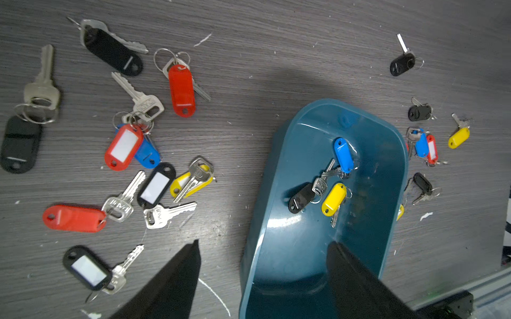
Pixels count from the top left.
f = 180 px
[request] To bring the camera into contact with one of the red-tagged key at pixel 62,217 or the blue tag at pixel 341,146, which needs more travel?
1. the blue tag
2. the red-tagged key
[reply] 1.
[request] Pulled directly away from the camera, would the red tag at pixel 125,145 lead the way ahead of the blue tag at pixel 341,146?
1. no
2. yes
[reply] 1.
[request] Nudging the red tag at pixel 125,145 sideways with fingers on its right side in the camera's view: away from the gripper or toward the gripper?
1. toward the gripper
2. away from the gripper
[reply] 2.
[request] Suppose the gripper grabbed at its current spot and missed the red tag at pixel 125,145; from the camera's view, was the red tag at pixel 125,145 to the left or right of the miss?
1. right
2. left
[reply] 2.
[request] Which way, left or right, is the wrong direction to pan the camera to centre the silver key at pixel 118,281?
1. left
2. right
[reply] 2.
[request] Trimming the image from the bottom edge upward, which of the red-tagged key at pixel 62,217 or the blue tag at pixel 341,146 stays visible longer?
1. the blue tag
2. the red-tagged key
[reply] 1.
